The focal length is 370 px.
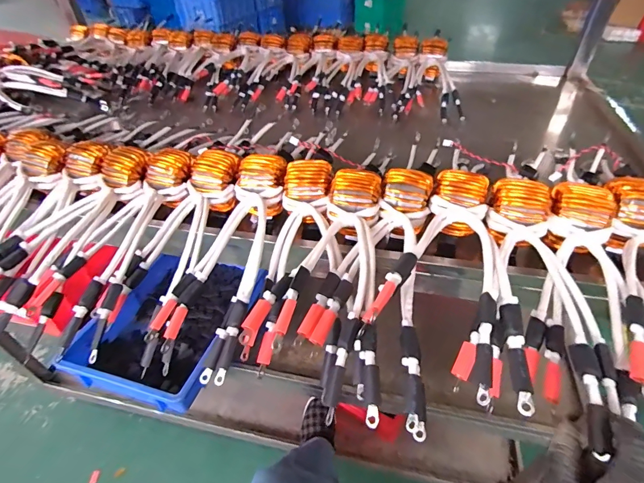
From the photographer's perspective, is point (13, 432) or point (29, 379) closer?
point (13, 432)

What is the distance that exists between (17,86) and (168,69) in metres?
0.334

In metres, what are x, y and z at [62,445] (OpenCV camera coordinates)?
(-0.809, 0.634, 1.158)

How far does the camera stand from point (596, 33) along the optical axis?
876 millimetres

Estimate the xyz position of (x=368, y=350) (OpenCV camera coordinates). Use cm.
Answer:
(4.3, 10.0, 34.4)

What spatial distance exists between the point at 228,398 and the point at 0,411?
31.02 inches

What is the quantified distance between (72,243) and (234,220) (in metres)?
0.210

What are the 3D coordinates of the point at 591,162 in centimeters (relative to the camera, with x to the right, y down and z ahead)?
(36.4, -10.6, 50.2)

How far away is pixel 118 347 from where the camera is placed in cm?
79.2

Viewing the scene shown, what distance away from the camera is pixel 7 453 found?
3.711ft

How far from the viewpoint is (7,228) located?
50.8 centimetres

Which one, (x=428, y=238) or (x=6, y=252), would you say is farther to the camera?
(x=6, y=252)

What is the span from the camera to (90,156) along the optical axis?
558 millimetres

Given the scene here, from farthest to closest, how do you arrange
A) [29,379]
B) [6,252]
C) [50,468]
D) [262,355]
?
[29,379] → [50,468] → [6,252] → [262,355]

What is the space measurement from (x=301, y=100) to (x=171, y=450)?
3.623 ft

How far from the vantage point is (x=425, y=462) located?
3.302 feet

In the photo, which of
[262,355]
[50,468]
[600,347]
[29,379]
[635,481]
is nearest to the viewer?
[635,481]

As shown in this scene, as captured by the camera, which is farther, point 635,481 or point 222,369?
point 222,369

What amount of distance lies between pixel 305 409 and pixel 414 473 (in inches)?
13.34

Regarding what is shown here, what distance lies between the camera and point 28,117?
717 mm

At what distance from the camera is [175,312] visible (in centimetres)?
41.4

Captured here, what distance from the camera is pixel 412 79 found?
862 mm

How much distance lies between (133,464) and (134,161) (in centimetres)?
105.8
